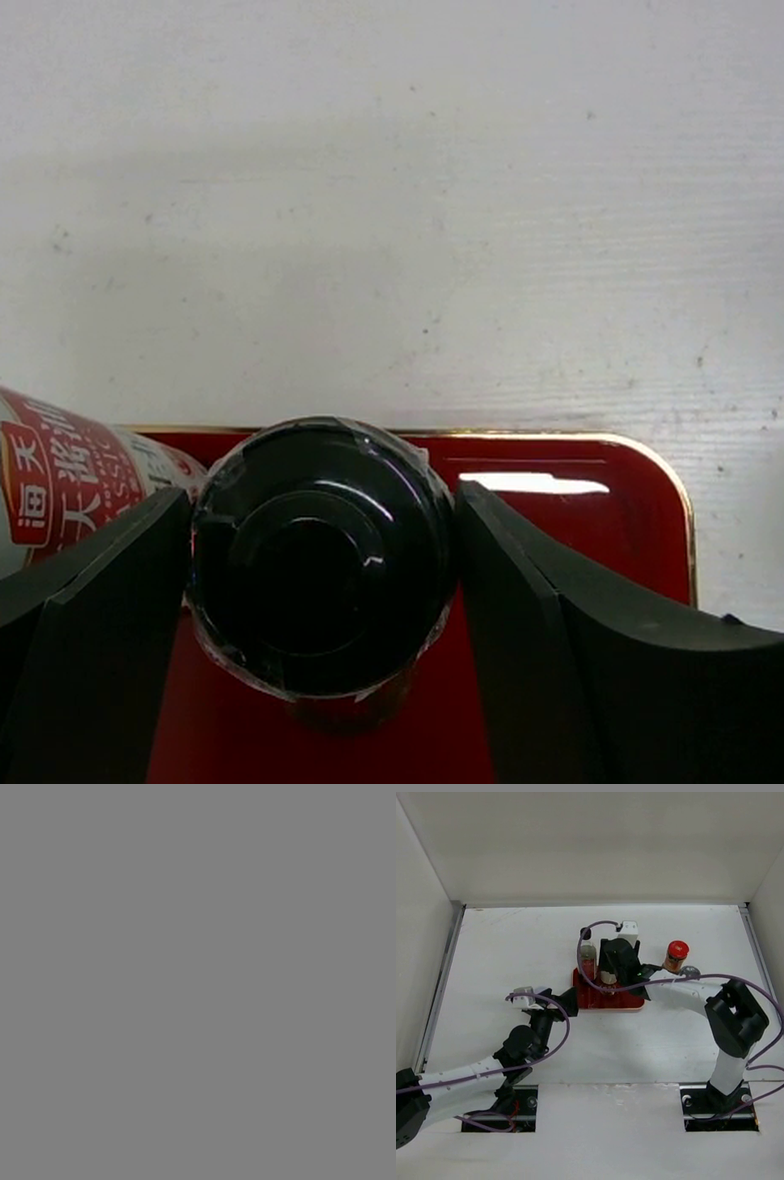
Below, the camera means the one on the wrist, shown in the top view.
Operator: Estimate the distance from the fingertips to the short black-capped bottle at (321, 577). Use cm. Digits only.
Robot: 2.8
